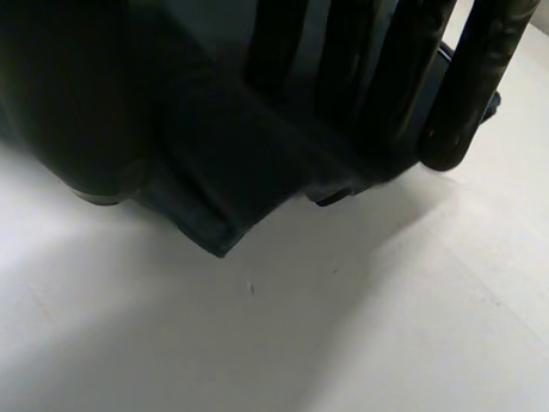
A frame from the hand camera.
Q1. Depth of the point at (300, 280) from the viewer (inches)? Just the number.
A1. 7.0

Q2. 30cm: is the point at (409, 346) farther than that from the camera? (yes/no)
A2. No.

